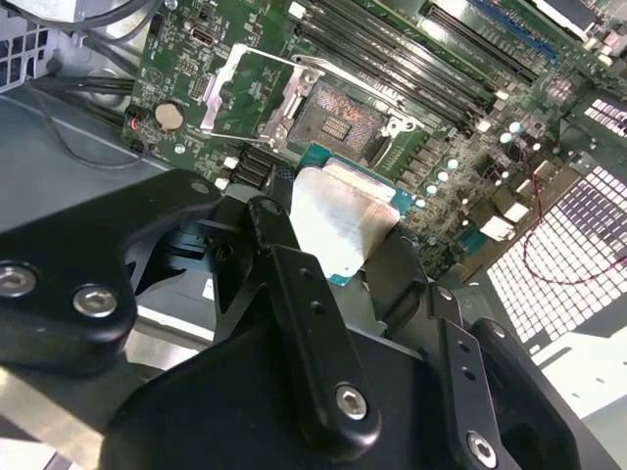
Query: Which of the spot at pixel (466, 176) and the spot at pixel (120, 255) is at the greater distance from the camera? Reply in plain English.
Result: Measured from the camera, the farther of the spot at pixel (466, 176) and the spot at pixel (120, 255) is the spot at pixel (466, 176).
Query: Estimate the true distance between the spot at pixel (125, 262) and the spot at pixel (607, 291). Measure in mm. Reply in plain English.
Result: Going straight from the spot at pixel (125, 262) to the spot at pixel (607, 291) covers 259 millimeters.
Query: Estimate the distance that separates the spot at pixel (298, 375) and the spot at pixel (250, 300). Measure in mm. Reply in plain English.
Result: distance from the spot at pixel (298, 375) to the spot at pixel (250, 300) is roughly 31 millimeters
